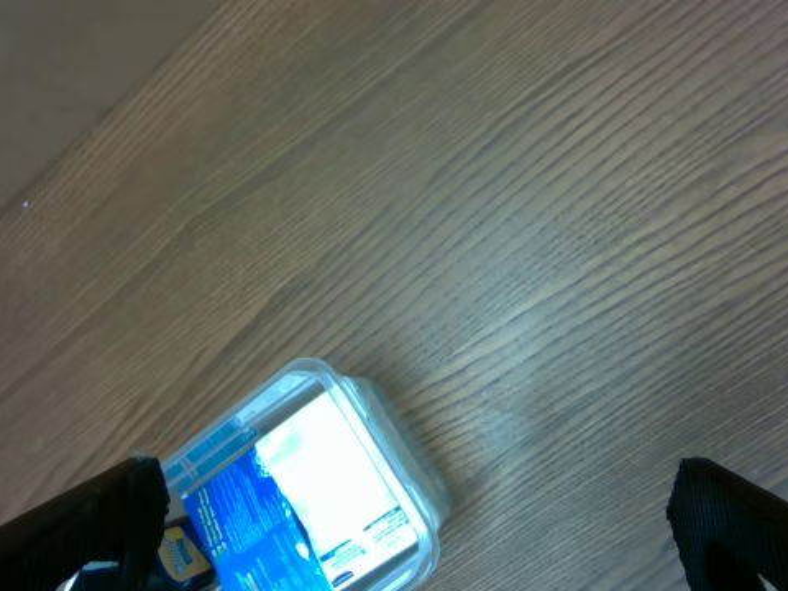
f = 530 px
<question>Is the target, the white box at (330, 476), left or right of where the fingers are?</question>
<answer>Left.</answer>
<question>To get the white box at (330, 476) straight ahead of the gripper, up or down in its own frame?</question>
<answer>Move the gripper down.</answer>
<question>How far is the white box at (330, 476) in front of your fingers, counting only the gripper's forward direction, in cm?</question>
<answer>Around 18.7 cm to go.</answer>
